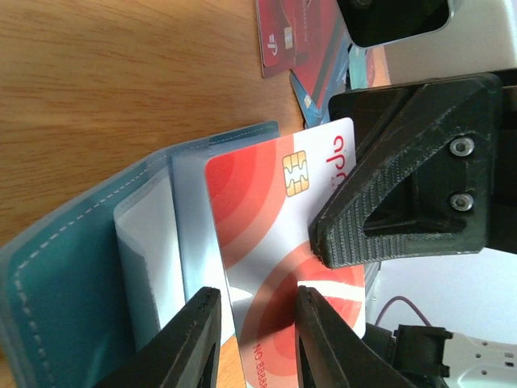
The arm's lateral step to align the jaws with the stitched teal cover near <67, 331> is 5.3 cm left.
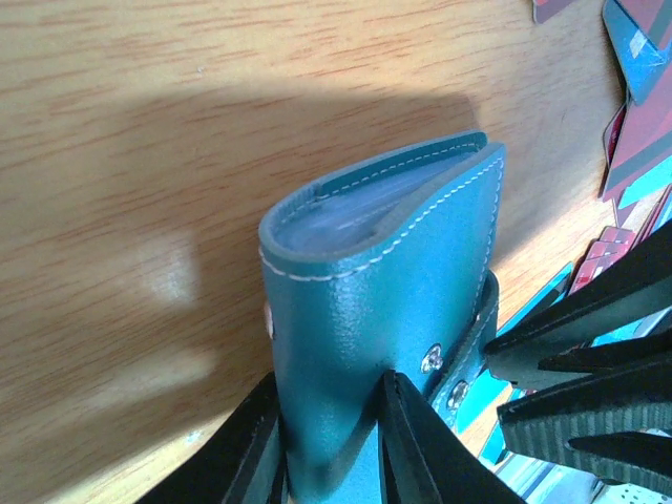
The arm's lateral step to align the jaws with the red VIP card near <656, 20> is 10.5 cm right.
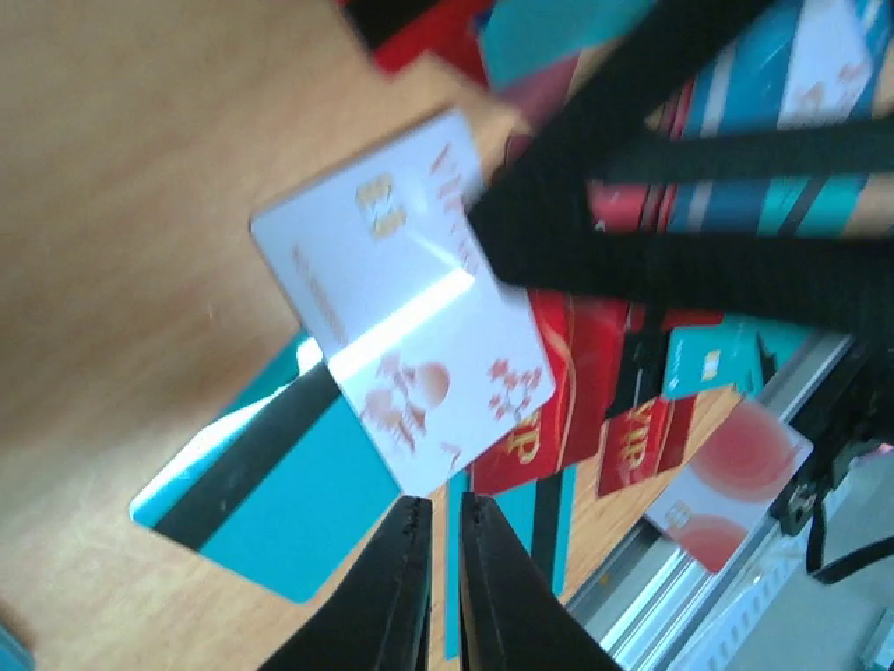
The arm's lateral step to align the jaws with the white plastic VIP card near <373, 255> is 1.6 cm left.
